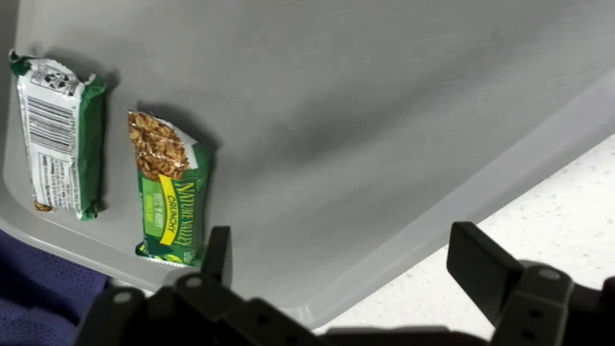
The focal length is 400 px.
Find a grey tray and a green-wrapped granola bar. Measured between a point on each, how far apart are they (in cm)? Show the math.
Grey tray: pixel (387, 111), depth ≈ 22.2 cm
Green-wrapped granola bar: pixel (173, 159), depth ≈ 23.7 cm
Gap in the image plane ≈ 12.4 cm
Depth gap = 23.7 − 22.2 = 1.5 cm
Total distance = √(gap in the image plane² + depth gap²) = √(12.4² + 1.5²) = 12.5 cm
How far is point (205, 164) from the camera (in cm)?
23.9
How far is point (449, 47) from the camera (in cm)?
19.5
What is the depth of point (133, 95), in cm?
23.5
